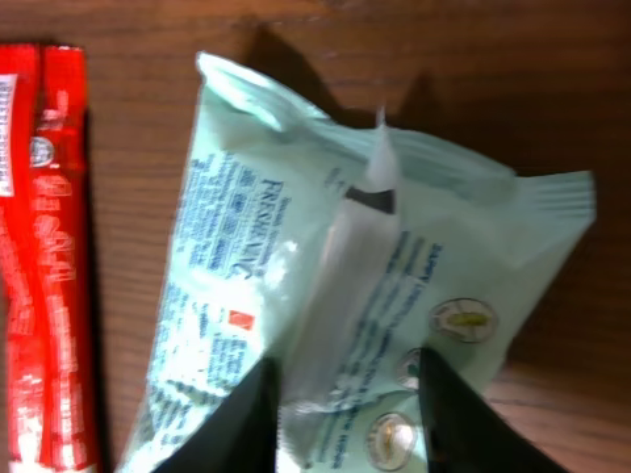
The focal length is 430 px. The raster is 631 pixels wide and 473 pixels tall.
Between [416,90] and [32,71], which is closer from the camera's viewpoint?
[416,90]

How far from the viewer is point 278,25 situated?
0.099 meters

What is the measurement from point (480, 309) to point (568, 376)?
0.030m

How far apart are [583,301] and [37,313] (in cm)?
14.1

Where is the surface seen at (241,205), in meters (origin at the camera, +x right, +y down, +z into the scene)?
(-0.015, -0.006, 0.086)

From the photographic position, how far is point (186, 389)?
97mm

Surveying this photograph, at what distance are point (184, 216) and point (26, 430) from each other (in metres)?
0.096

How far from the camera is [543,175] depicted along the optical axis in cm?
8.7

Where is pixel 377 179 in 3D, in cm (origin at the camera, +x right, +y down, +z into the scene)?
(1.2, -1.1, 8.1)

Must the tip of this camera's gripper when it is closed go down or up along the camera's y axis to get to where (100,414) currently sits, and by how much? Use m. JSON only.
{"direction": "down", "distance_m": 0.022}

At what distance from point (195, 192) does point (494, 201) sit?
6.1 cm

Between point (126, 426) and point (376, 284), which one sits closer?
point (376, 284)

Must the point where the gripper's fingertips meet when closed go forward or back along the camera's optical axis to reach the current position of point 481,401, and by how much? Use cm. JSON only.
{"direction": "back", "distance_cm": 2.6}

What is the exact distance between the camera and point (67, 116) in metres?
0.117

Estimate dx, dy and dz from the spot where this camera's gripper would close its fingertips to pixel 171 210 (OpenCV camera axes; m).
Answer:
(-0.044, -0.041, 0.023)

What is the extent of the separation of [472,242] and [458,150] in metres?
0.021

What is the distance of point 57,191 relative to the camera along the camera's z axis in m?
0.119

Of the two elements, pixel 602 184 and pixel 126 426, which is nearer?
pixel 602 184

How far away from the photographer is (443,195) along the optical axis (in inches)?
3.30

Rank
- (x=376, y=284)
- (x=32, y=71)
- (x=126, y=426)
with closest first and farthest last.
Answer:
(x=376, y=284) < (x=32, y=71) < (x=126, y=426)

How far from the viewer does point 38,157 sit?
117mm

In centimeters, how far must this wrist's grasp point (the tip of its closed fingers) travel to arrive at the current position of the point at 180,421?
3.7

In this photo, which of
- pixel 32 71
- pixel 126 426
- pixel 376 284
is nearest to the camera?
pixel 376 284

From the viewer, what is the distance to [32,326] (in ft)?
0.411

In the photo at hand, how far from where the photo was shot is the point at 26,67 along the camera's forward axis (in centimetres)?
11.5

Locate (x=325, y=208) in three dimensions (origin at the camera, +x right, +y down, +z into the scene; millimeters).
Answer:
(2, -5, 82)

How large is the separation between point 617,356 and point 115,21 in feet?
0.476
